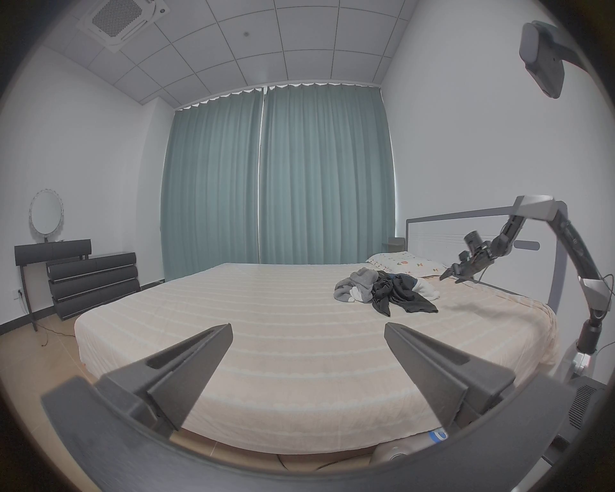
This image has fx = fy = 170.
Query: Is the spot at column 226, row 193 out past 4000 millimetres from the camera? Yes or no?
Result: No.
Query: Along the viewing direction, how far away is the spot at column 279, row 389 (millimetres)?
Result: About 274 millimetres.
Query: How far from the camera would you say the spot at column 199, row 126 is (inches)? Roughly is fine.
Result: 74 inches, roughly.
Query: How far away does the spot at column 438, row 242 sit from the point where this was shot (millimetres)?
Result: Estimated at 1087 millimetres.
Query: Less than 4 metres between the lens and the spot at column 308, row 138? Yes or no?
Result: Yes.
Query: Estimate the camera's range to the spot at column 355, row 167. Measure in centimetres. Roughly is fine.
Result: Roughly 187 centimetres.
